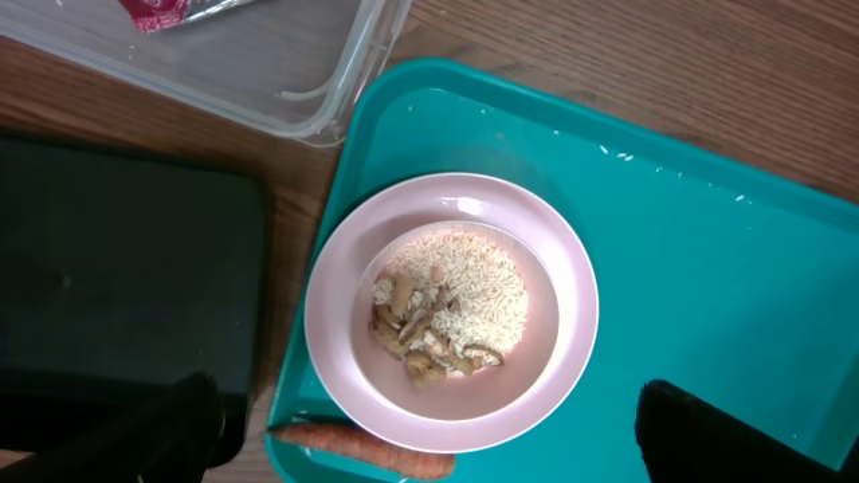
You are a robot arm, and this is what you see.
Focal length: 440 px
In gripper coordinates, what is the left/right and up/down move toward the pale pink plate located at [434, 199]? right by 0.2 centimetres, down by 2.1 centimetres
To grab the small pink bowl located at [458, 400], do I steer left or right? right
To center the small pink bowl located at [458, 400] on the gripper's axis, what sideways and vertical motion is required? right by 1.8 centimetres, down by 13.7 centimetres
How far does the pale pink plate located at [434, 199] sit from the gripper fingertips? 18.2 centimetres
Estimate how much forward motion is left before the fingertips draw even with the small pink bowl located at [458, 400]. 13.2 centimetres
